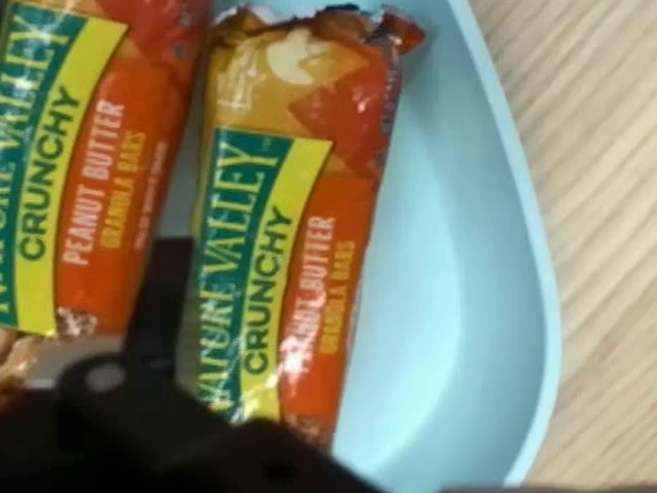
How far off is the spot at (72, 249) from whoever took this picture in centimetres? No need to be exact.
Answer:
That's 21 cm.
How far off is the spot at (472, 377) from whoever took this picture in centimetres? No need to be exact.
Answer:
That's 25 cm.
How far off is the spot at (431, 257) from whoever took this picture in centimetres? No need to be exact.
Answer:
That's 25 cm.
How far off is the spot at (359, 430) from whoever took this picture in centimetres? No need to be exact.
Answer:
That's 26 cm.
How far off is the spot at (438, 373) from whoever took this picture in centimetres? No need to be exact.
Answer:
That's 25 cm.
